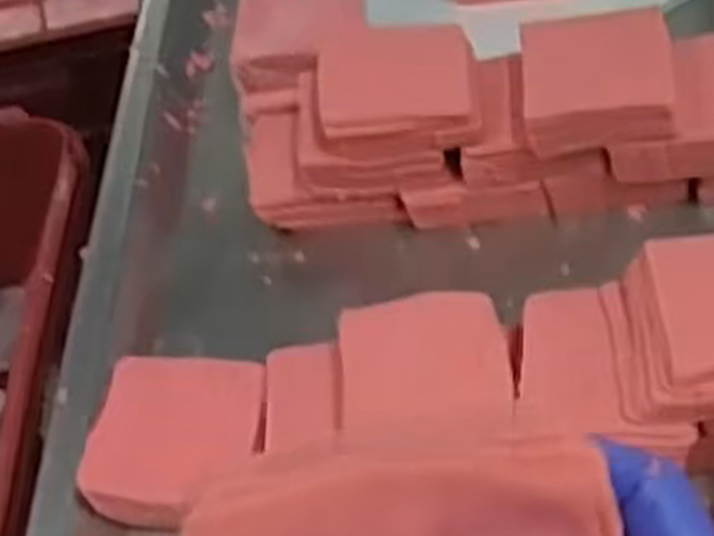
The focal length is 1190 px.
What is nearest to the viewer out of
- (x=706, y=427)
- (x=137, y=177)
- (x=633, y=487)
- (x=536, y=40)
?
(x=633, y=487)

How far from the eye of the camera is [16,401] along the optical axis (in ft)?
2.781

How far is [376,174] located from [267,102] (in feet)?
0.420

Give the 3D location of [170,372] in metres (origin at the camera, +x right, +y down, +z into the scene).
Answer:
(-0.107, 0.061, 0.697)

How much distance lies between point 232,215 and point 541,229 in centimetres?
21.0

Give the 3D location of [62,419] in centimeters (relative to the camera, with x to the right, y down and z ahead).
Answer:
(-16.8, 8.7, 69.4)

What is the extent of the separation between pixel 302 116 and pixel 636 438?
30.8cm

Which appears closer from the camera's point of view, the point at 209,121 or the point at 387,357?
the point at 387,357

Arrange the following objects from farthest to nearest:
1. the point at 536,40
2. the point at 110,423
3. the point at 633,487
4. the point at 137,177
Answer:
the point at 137,177, the point at 536,40, the point at 110,423, the point at 633,487

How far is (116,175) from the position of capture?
84.0cm

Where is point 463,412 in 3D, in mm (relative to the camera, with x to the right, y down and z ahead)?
(56, 76, 621)

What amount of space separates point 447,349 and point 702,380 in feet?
0.461

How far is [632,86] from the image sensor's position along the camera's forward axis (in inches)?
27.71

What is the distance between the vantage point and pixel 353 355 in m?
0.654

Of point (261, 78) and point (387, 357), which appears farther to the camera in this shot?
point (261, 78)

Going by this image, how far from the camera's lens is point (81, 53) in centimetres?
118.1

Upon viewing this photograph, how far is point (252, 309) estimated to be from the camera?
76.2cm

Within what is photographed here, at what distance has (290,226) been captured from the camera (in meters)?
0.799

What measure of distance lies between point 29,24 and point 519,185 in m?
0.641

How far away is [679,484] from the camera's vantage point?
265mm

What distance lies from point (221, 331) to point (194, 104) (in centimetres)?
21.4

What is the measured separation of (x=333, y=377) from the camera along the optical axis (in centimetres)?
66.4

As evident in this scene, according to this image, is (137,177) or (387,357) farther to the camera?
(137,177)
